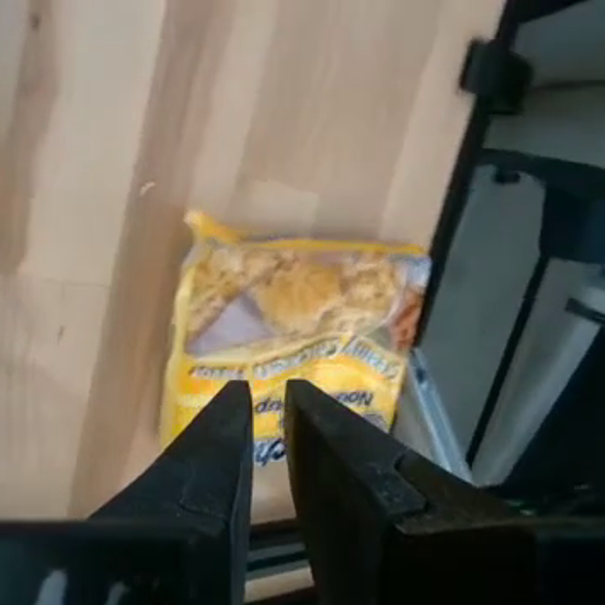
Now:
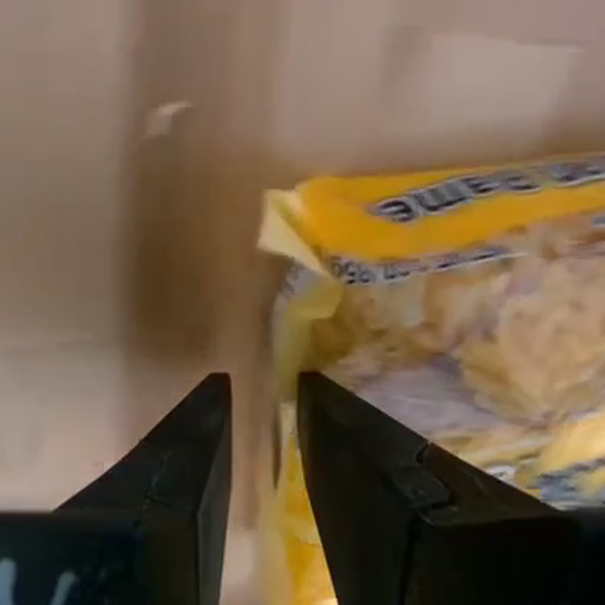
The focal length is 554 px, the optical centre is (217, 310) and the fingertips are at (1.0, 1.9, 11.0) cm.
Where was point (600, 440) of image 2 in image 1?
[342, 377]
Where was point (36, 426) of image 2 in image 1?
[66, 315]
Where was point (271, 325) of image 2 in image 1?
[178, 272]
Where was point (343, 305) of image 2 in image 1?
[208, 258]
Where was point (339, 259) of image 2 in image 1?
[212, 238]
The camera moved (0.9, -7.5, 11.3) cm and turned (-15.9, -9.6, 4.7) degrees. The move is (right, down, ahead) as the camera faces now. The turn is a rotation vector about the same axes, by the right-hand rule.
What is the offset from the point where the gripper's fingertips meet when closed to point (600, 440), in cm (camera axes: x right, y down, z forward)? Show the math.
In image 1: (342, 377)
Lens distortion: small
With the camera's turn undone = (342, 377) rotated by (15.9, 9.6, -4.7) degrees = (445, 206)
Shift in y = 206 − 440 = -234 px
Pixels from centre = 206 − 310 = -104 px
Depth = (focal length × move down − pixels from centre × move ahead) ÷ shift = (554 × (-7.5) − (-104) × 11.3) ÷ (-234) = (-4155 − (-1175.2)) ÷ (-234) = -2979.8 ÷ (-234) = 12.7 cm
Right of the camera = (x − centre x) × depth ÷ focal length = (600 − 217) × 12.7 ÷ 554 = 8.8 cm
Down from the camera = (y − centre y) × depth ÷ focal length = (440 − 310) × 12.7 ÷ 554 = 3.0 cm
Offset = (right, down, depth) − fingertips = (8.8, 3.0, 12.7) − (1.0, 1.9, 11.0) = (7.8, 1.1, 1.7) cm
Between the fingers? no
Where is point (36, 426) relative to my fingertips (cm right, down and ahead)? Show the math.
In image 1: (66, 315)
Lens distortion: small
With the camera's turn undone = (66, 315) rotated by (15.9, 9.6, -4.7) degrees = (154, 169)
Shift in y = 169 − 426 = -257 px
Pixels from centre = 169 − 310 = -141 px
Depth = (focal length × move down − pixels from centre × move ahead) ÷ shift = (554 × (-7.5) − (-141) × 11.3) ÷ (-257) = (-4155 − (-1593.3)) ÷ (-257) = -2561.7 ÷ (-257) = 10.0 cm
Right of the camera = (x − centre x) × depth ÷ focal length = (36 − 217) × 10.0 ÷ 554 = -3.3 cm
Down from the camera = (y − centre y) × depth ÷ focal length = (426 − 310) × 10.0 ÷ 554 = 2.1 cm
Offset = (right, down, depth) − fingertips = (-3.3, 2.1, 10.0) − (1.0, 1.9, 11.0) = (-4.3, 0.2, -1.0) cm
Between the fingers? maybe
